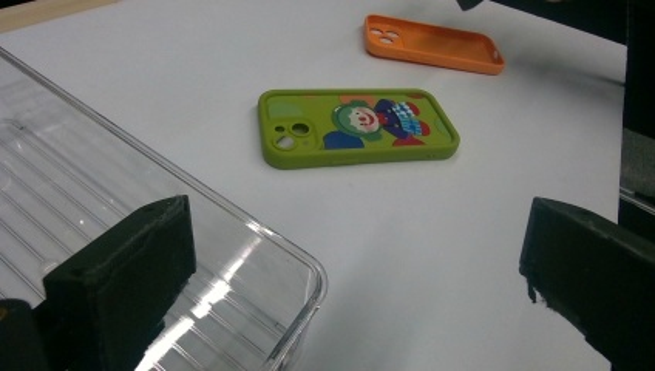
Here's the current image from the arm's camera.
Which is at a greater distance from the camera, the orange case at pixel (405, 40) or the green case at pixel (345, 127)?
The orange case.
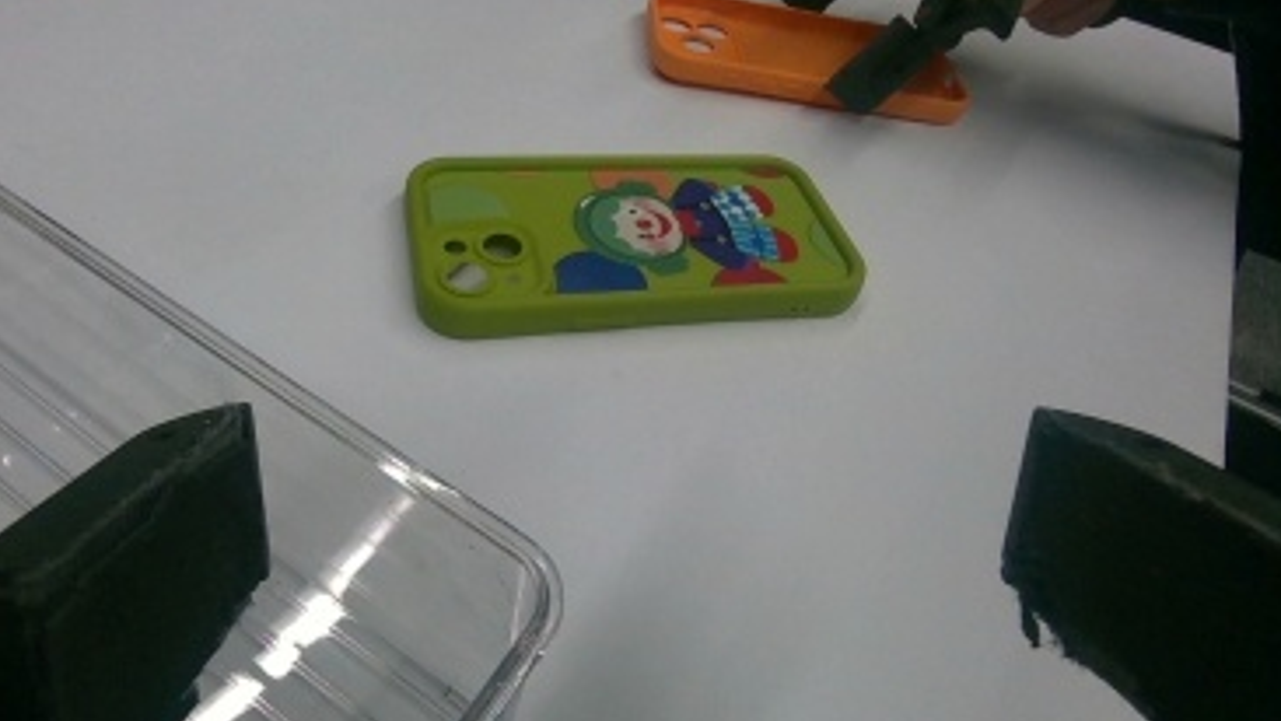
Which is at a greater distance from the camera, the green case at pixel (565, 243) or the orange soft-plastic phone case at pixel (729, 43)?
The orange soft-plastic phone case.
